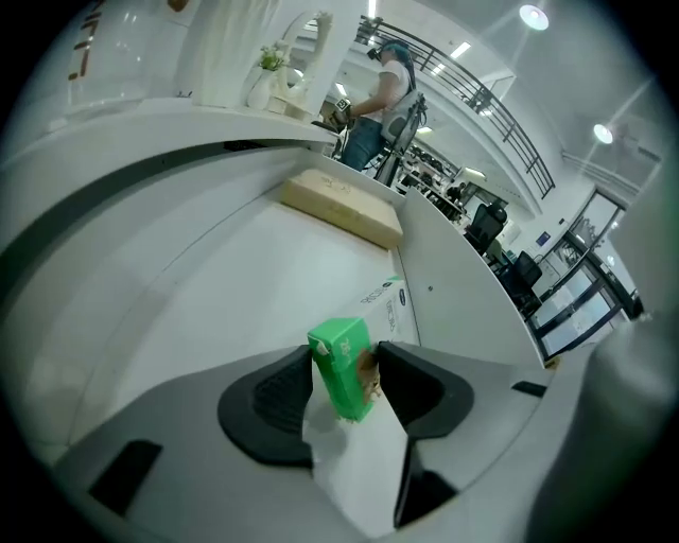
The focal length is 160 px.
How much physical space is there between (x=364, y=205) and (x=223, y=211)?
0.22 m

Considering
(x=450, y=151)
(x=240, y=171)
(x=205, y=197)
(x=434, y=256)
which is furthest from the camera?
(x=450, y=151)

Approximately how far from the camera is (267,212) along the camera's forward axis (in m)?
0.22

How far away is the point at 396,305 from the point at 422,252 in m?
0.16

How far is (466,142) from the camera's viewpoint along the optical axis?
272.0 cm

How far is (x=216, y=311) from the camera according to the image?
0.355ft

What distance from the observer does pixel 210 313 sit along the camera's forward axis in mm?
104

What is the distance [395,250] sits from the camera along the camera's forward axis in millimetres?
300

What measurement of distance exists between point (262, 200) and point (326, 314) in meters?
0.20

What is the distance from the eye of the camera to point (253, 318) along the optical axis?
119 millimetres

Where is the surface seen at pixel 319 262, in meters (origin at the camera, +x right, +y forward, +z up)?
(-0.026, 0.195, 0.008)

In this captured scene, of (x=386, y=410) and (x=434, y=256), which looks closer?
(x=386, y=410)

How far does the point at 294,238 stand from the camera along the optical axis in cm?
20.5

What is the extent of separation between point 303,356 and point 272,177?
27.3cm

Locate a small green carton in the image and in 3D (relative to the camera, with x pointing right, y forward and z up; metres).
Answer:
[340,354], at (0.000, 0.080, -0.046)

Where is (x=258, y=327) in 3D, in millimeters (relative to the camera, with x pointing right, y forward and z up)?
(-66, 116, -47)

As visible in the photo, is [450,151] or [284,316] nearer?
[284,316]

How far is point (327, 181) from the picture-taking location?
289 millimetres
